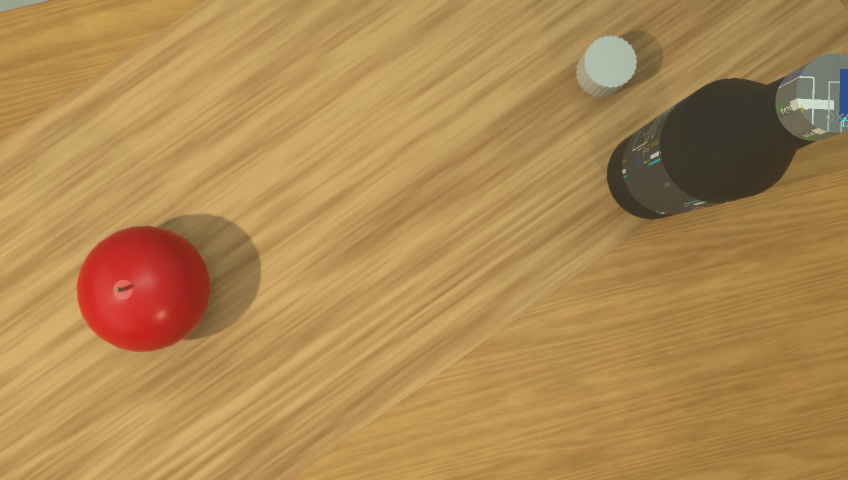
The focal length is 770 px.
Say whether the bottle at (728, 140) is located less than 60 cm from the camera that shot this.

yes

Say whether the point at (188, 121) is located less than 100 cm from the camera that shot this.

yes

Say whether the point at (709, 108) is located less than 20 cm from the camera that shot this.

no

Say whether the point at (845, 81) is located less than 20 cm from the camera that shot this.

no

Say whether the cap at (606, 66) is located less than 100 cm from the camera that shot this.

yes

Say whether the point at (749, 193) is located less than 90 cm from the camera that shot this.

yes

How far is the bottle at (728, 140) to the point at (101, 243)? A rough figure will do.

Approximately 35 cm.

